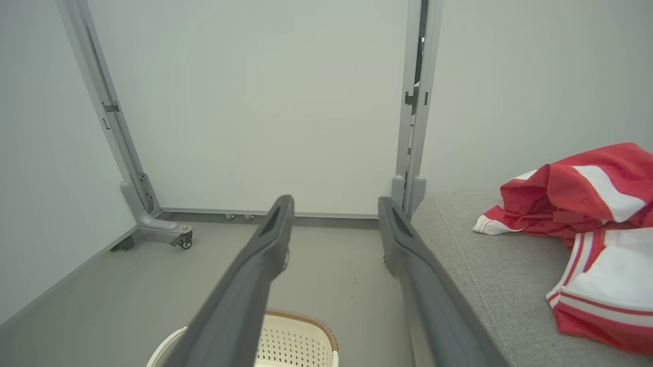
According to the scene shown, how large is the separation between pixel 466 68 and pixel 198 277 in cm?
100.1

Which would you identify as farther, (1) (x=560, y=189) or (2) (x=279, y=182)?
(2) (x=279, y=182)

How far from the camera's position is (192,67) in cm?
76.9

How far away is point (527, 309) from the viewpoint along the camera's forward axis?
0.26m

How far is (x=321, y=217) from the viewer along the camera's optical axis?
1039 millimetres

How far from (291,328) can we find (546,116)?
0.87 metres

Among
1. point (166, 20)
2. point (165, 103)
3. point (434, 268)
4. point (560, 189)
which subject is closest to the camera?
point (434, 268)

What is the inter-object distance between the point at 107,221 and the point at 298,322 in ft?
2.44

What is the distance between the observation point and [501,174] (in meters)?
0.78

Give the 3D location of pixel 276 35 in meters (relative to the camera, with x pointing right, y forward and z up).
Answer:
(-0.138, 0.704, 0.420)

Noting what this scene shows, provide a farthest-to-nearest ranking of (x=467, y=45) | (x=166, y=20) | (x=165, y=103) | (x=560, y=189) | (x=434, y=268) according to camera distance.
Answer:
(x=165, y=103), (x=166, y=20), (x=467, y=45), (x=560, y=189), (x=434, y=268)

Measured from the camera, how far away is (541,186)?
30.8 cm

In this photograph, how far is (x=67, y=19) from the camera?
2.123ft

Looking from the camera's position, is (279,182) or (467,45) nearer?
(467,45)

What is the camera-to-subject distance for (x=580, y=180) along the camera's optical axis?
24.8cm

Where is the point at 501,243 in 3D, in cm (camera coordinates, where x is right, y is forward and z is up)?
(24.6, 34.1, -8.4)

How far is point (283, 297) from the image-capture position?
69.7 centimetres

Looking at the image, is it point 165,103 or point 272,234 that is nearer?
point 272,234

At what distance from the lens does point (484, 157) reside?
0.76 meters

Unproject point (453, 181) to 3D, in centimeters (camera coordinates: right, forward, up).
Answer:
(42.0, 81.1, 0.5)

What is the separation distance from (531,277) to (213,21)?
35.84 inches

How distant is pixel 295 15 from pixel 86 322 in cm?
101.6

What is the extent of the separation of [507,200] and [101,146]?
3.461 feet
